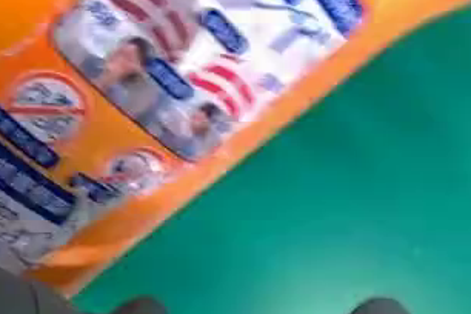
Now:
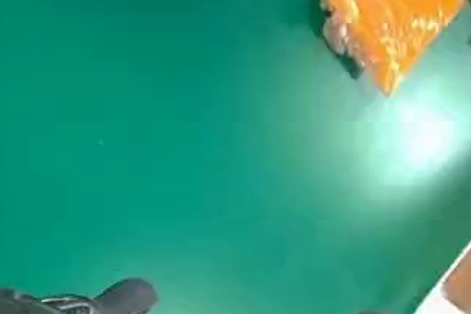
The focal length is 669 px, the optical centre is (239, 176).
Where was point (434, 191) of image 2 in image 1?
out of view
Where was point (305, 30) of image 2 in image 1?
out of view
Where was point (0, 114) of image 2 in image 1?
[324, 213]
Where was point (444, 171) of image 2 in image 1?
out of view
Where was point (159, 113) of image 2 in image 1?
out of view
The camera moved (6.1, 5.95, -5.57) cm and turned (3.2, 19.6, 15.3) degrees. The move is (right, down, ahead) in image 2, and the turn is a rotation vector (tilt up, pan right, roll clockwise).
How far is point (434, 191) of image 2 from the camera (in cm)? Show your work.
In image 1: out of view, so can't triangulate
Depth by eye ≈ 63.1 cm
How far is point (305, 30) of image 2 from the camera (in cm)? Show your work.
In image 1: out of view, so can't triangulate
Depth by eye ≈ 41.5 cm
